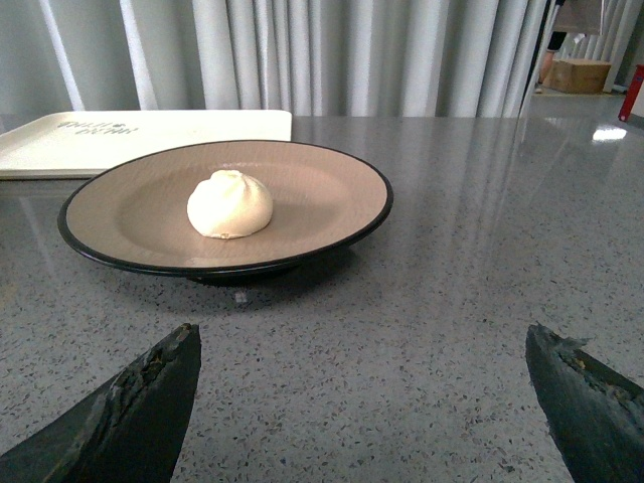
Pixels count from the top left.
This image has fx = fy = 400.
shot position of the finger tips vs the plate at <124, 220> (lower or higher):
lower
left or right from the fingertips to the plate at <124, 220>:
left
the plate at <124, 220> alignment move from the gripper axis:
left: 14.2 centimeters, then down: 5.0 centimeters
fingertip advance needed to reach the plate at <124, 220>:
16.6 centimeters
